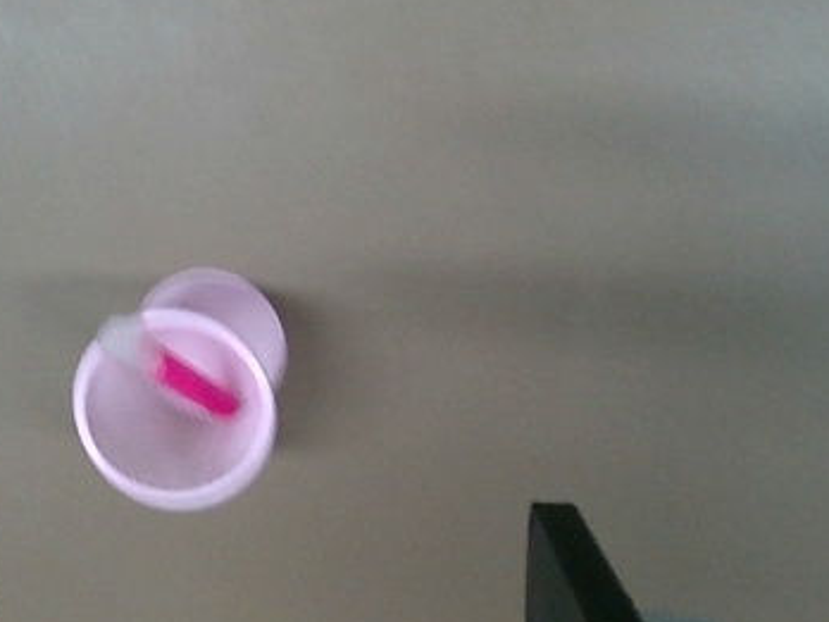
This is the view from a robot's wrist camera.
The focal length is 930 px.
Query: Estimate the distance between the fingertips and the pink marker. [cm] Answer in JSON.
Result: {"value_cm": 24.6}
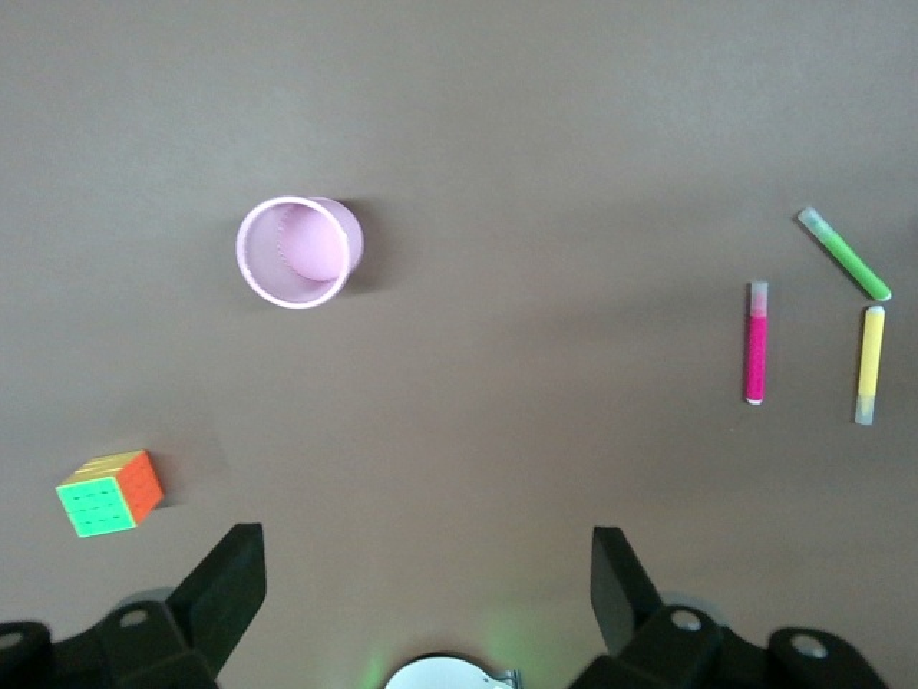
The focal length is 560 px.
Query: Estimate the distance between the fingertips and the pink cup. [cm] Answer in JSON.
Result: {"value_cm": 42.5}
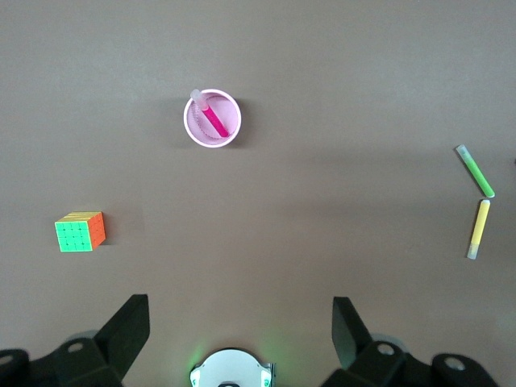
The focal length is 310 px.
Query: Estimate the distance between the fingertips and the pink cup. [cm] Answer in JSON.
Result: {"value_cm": 42.3}
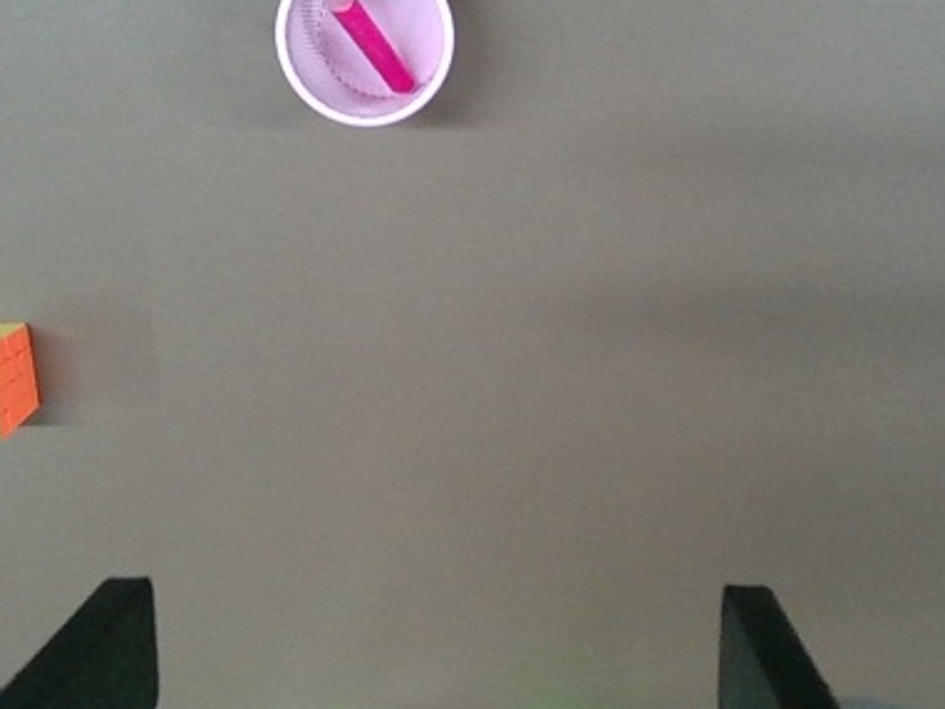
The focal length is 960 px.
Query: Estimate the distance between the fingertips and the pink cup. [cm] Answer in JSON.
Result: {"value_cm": 45.0}
